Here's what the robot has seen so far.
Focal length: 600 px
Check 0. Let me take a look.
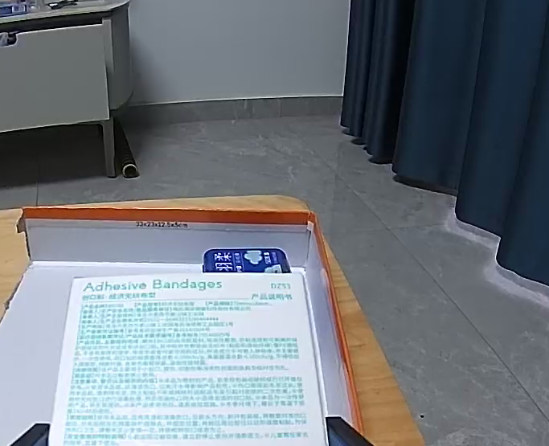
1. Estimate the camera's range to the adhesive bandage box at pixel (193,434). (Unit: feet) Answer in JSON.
{"result_ft": 0.4}
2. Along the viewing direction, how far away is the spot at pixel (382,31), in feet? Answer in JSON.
{"result_ft": 5.2}
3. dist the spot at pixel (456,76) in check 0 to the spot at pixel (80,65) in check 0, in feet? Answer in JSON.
{"result_ft": 3.0}
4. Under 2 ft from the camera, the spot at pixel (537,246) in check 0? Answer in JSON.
{"result": false}
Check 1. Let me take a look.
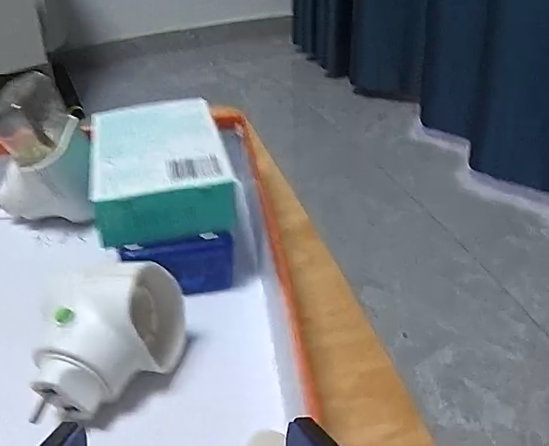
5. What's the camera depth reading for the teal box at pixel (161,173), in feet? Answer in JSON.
{"result_ft": 1.0}
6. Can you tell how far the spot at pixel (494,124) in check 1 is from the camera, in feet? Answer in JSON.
{"result_ft": 3.7}
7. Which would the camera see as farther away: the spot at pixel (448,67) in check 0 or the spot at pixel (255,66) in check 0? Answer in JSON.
{"result": "spot at pixel (255,66) in check 0"}
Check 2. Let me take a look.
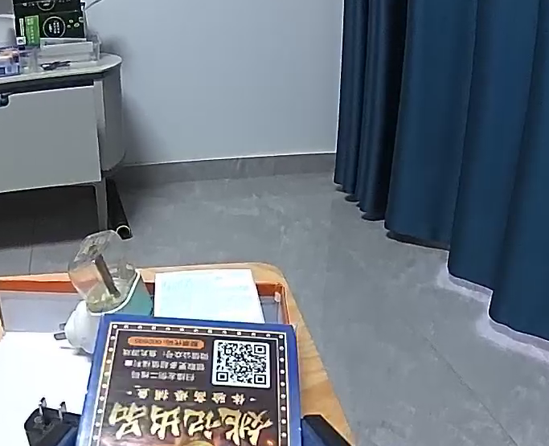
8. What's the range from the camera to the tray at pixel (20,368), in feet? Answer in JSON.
{"result_ft": 1.4}
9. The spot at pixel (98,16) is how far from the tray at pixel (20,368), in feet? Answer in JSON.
{"result_ft": 4.8}
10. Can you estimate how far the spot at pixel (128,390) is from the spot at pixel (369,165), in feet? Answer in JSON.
{"result_ft": 5.2}
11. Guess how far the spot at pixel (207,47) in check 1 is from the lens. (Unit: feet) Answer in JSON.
{"result_ft": 6.1}
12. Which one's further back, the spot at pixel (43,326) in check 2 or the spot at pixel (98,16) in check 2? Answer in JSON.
{"result": "spot at pixel (98,16) in check 2"}
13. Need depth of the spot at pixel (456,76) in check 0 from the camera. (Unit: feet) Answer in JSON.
{"result_ft": 4.7}
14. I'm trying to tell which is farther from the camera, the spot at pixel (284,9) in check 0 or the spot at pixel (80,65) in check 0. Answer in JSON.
{"result": "spot at pixel (284,9) in check 0"}
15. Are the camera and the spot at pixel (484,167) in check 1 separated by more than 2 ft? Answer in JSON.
{"result": true}
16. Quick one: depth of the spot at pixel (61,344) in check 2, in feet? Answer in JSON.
{"result_ft": 1.5}
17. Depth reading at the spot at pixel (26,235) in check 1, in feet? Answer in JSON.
{"result_ft": 1.2}
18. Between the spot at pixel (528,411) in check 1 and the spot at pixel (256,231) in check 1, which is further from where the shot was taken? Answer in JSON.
{"result": "spot at pixel (528,411) in check 1"}
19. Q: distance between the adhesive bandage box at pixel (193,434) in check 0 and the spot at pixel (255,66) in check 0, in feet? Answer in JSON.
{"result_ft": 6.1}
